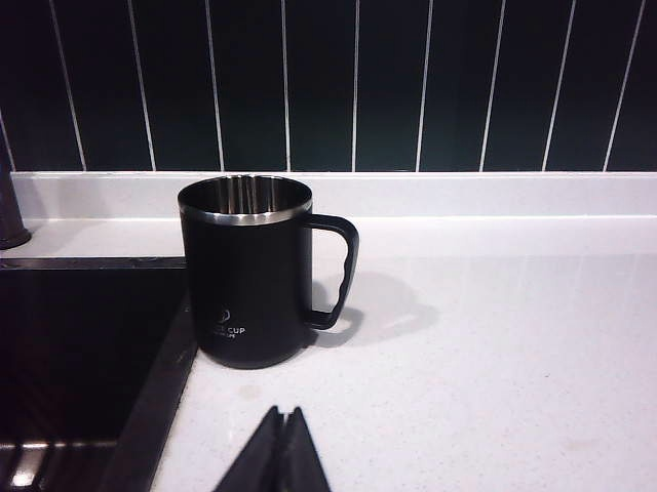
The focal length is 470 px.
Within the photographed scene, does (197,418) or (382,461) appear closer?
(382,461)

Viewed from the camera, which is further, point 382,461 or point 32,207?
point 32,207

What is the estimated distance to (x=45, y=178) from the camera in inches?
20.73

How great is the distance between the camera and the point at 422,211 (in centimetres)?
57.1

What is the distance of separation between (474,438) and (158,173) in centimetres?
43.7

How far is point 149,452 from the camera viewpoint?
0.240 metres

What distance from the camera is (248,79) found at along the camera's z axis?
504 millimetres

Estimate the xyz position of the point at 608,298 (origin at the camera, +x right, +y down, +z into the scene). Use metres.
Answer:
(0.235, 0.047, 0.403)

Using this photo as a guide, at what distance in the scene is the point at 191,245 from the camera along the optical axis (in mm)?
281

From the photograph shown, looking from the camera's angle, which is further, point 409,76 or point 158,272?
point 409,76

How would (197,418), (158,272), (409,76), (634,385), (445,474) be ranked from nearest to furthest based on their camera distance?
(445,474) < (197,418) < (634,385) < (158,272) < (409,76)

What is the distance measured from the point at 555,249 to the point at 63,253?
50.4 cm

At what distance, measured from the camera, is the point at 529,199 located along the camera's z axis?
0.571 meters

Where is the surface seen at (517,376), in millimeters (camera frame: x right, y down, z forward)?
(121, 87, 308)

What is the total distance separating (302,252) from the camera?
11.61 inches

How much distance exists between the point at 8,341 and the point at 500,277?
0.467 meters

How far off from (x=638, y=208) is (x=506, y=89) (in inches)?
9.19

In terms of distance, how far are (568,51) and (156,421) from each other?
531 mm

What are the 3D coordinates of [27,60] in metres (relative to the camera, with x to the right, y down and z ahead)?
(-0.318, -0.190, 0.483)

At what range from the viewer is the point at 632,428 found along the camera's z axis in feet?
0.873

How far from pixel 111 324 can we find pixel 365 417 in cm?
28.7

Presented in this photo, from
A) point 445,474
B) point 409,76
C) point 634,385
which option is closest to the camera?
point 445,474

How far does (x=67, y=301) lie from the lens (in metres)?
0.433
